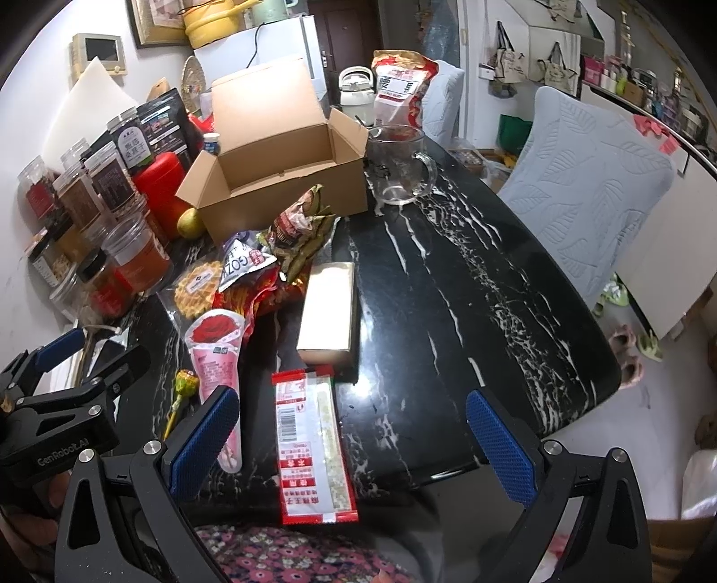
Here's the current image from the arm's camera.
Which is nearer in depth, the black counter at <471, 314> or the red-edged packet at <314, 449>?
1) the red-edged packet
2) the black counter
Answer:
1
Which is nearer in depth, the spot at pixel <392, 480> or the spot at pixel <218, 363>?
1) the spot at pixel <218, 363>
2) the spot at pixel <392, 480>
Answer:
2
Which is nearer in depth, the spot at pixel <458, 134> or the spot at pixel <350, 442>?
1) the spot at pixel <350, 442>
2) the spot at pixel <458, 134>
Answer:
1
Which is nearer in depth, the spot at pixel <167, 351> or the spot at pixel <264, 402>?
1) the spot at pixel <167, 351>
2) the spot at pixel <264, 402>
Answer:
2
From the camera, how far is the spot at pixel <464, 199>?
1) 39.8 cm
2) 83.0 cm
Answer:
1
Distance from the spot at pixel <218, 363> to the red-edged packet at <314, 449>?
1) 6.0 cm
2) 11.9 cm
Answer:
2
